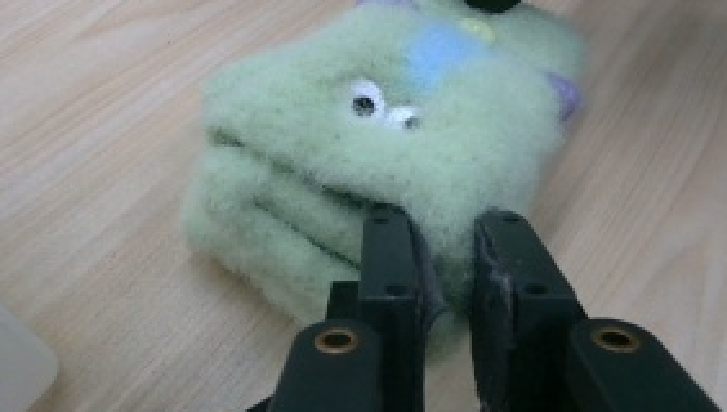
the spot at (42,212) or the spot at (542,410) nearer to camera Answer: The spot at (542,410)
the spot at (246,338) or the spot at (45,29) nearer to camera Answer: The spot at (246,338)
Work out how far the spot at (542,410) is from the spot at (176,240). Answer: 110 millimeters
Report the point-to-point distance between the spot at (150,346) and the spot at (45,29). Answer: 119 millimeters
